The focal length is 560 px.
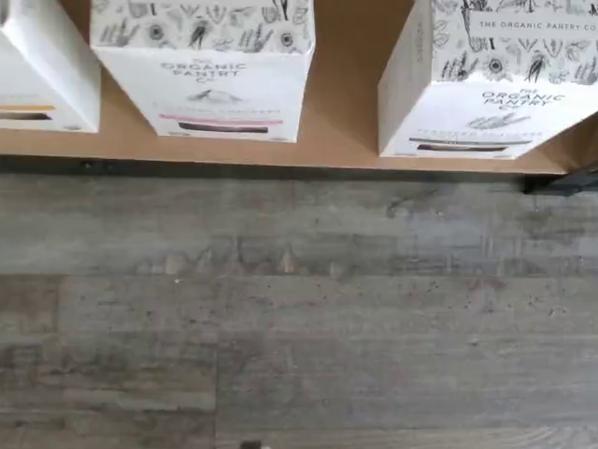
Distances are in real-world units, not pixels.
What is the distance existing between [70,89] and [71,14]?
112 millimetres

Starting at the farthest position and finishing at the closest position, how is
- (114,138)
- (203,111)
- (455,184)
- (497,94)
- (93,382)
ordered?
(455,184), (93,382), (114,138), (203,111), (497,94)

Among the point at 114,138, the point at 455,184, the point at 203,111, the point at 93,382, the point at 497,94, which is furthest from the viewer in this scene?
the point at 455,184

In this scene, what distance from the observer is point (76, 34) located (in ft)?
1.39

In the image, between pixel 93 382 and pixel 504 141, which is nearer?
pixel 504 141

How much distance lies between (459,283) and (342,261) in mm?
117

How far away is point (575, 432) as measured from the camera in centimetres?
54.4

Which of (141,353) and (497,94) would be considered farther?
(141,353)

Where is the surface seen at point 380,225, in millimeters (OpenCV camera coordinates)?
(73, -9, 559)

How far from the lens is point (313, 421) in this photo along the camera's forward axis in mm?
530

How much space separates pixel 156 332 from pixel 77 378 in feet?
0.27

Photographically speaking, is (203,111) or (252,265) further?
(252,265)

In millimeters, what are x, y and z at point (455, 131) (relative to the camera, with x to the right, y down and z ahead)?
(107, -75, 408)

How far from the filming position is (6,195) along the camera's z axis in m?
0.54

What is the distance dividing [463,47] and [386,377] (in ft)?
1.08

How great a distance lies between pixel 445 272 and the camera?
0.56m

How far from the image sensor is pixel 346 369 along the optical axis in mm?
537

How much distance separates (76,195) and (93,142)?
0.08 meters

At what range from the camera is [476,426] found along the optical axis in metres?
0.54

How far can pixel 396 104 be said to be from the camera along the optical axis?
409mm

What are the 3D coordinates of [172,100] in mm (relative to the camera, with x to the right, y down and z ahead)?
(-93, -92, 388)

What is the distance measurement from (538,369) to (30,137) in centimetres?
50.9

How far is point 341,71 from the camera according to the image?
0.50 metres
